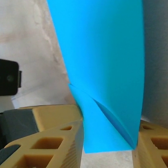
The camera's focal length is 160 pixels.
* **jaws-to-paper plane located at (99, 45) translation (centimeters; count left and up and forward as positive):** (0, 4, 2)
